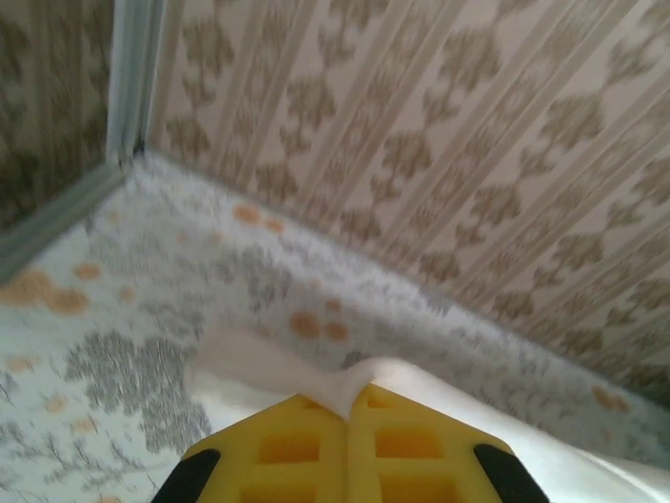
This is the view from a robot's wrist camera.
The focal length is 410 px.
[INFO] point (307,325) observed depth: 48.6 cm
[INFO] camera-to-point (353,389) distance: 8.5 cm
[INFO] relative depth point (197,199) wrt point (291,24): 7.9 cm
